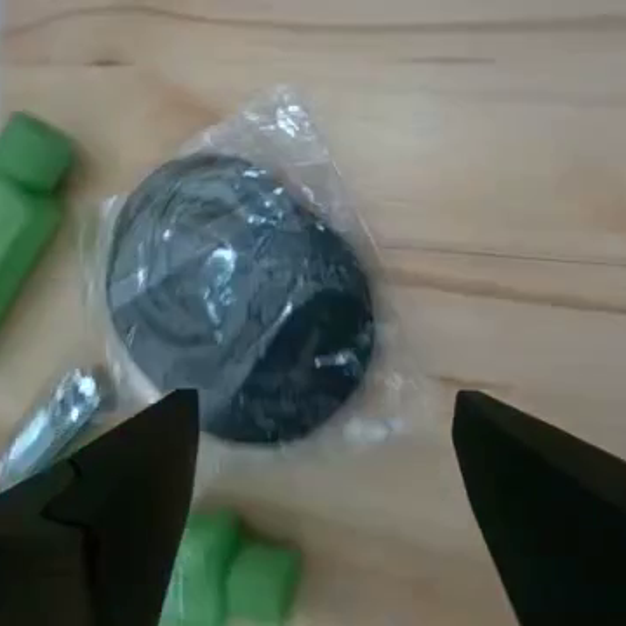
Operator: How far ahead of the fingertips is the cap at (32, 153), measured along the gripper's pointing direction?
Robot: 0.095 m in the pointing direction.
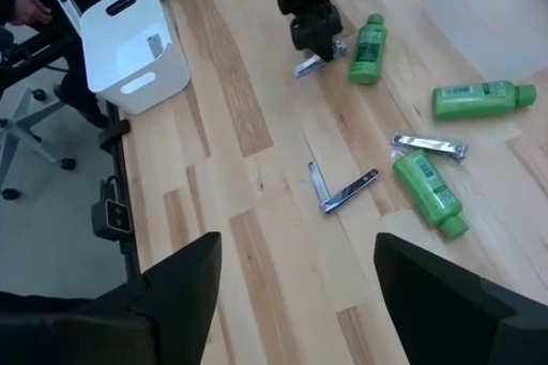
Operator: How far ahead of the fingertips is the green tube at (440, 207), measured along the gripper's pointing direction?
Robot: 0.231 m in the pointing direction.
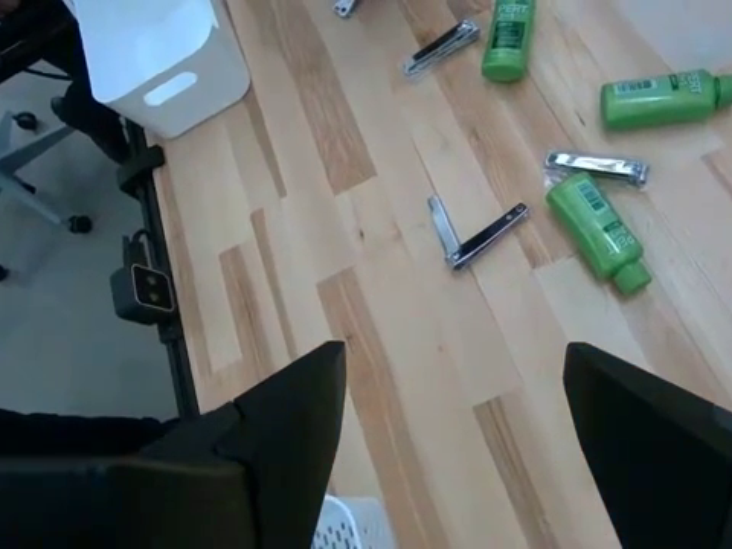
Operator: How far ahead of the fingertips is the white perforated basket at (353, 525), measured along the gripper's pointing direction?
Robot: 0.167 m in the pointing direction.
